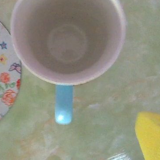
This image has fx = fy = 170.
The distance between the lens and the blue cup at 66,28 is 23.2 cm.
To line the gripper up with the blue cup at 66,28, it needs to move 0.9 cm right.
